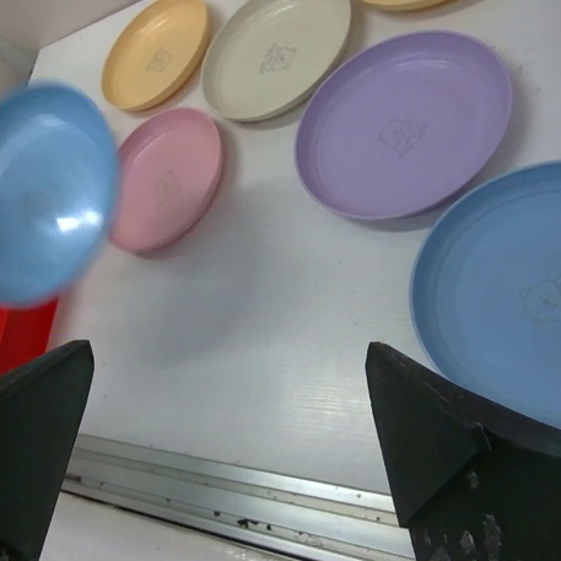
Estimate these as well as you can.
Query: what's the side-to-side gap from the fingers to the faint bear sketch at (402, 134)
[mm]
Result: 154 millimeters to the right.
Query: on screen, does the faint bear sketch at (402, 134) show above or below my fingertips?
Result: Above.
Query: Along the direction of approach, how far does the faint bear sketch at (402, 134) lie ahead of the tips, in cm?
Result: 33.2 centimeters.
